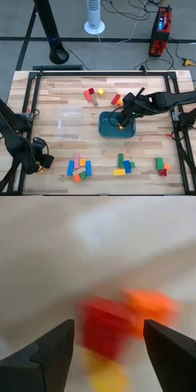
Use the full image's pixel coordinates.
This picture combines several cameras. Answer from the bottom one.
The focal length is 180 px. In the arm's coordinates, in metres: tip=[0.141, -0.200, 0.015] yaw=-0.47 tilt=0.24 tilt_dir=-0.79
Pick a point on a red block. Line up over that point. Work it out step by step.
Red block: at (103, 329)
Spot straight below the gripper: (98, 305)
Gap right in the image ≈ 0.004 m
Gap up in the image ≈ -0.021 m
Image right, in the arm's axes = (cos(yaw), sin(yaw)) = (cos(-0.47), sin(-0.47)) = (0.892, -0.453)
Image up, in the arm's axes = (-sin(yaw), cos(yaw)) = (0.453, 0.892)
Move = gap right × image right + gap up × image up = 0.004 × (0.892, -0.453) + (-0.021) × (0.453, 0.892) = (-0.006, -0.021) m
New position = tip + move = (0.141, -0.200) + (-0.006, -0.021) = (0.135, -0.221) m
Length of the move = √((-0.006)² + (-0.021)²) = 0.022 m
Lined up to begin with (within 0.02 m)? 0.022 ≥ 0.02, so no
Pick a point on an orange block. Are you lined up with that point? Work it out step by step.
Orange block: at (152, 307)
Spot straight below the gripper: (98, 305)
Gap right in the image ≈ 0.046 m
Gap up in the image ≈ -0.007 m
Image right, in the arm's axes = (cos(yaw), sin(yaw)) = (cos(-0.47), sin(-0.47)) = (0.892, -0.453)
Image up, in the arm's axes = (-sin(yaw), cos(yaw)) = (0.453, 0.892)
Move = gap right × image right + gap up × image up = 0.046 × (0.892, -0.453) + (-0.007) × (0.453, 0.892) = (0.038, -0.027) m
New position = tip + move = (0.141, -0.200) + (0.038, -0.027) = (0.179, -0.227) m
Length of the move = √(0.038² + (-0.027)²) = 0.047 m
Lined up (within 0.02 m)? 0.047 ≥ 0.02, so no
